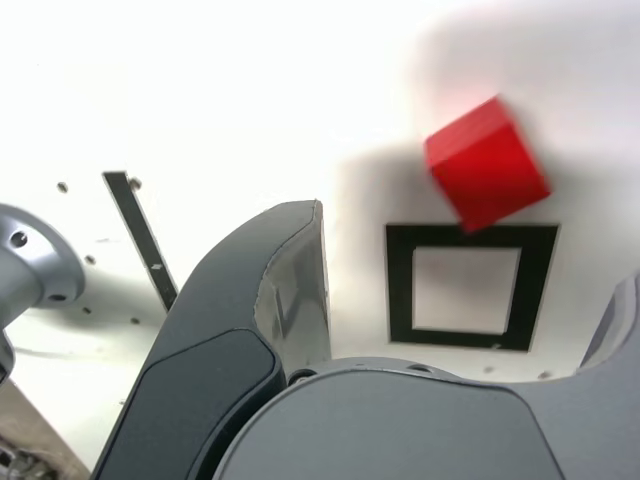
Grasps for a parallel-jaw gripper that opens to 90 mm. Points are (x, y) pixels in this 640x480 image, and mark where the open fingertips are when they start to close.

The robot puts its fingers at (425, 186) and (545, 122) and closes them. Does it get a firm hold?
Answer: Yes

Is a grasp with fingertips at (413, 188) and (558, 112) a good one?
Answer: Yes

